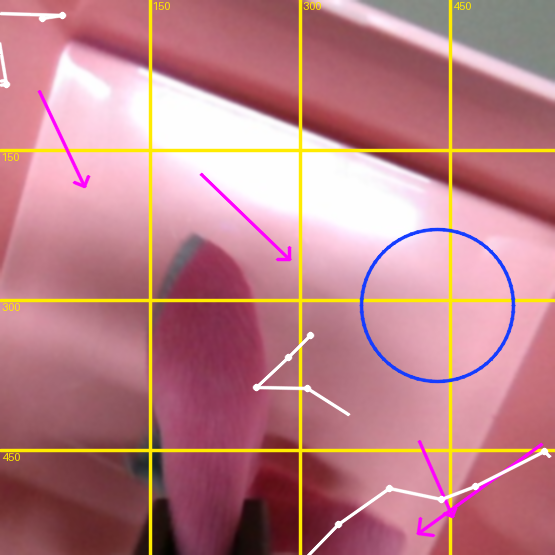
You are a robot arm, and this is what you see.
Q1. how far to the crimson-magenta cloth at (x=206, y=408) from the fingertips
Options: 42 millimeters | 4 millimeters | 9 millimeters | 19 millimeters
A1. 42 millimeters

